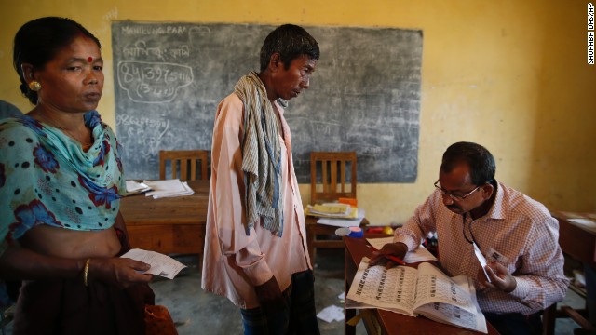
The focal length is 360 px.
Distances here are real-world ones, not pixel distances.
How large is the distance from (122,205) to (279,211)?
4.70ft

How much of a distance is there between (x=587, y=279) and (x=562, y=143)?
89.5 inches

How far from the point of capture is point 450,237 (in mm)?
1432

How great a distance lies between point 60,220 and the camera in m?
0.86

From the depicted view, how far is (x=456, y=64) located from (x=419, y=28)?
20.6 inches

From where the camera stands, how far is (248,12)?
11.2 ft

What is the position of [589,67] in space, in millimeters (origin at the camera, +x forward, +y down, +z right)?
(3594, -1009, 2934)

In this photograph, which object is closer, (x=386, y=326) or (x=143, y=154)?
(x=386, y=326)

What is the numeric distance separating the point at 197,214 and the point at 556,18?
3.88 m

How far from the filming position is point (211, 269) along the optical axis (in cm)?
130

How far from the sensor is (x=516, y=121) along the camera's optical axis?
3650mm

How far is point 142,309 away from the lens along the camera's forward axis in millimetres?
1064

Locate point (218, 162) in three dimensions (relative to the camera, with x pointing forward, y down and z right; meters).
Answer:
(1.16, -0.02, -0.26)

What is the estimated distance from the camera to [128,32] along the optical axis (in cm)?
339

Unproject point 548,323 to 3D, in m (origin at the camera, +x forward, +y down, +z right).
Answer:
(1.87, 0.82, 1.32)

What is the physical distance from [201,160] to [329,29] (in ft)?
5.89

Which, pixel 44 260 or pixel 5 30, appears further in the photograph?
pixel 5 30

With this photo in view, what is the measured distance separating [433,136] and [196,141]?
7.89ft

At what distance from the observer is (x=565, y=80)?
11.8ft

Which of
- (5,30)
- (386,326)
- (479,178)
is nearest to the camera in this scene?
(386,326)

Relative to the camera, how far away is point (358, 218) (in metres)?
2.80

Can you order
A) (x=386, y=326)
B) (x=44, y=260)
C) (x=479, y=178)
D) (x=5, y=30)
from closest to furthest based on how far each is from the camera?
(x=44, y=260) → (x=386, y=326) → (x=479, y=178) → (x=5, y=30)

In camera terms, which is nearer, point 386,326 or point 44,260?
point 44,260
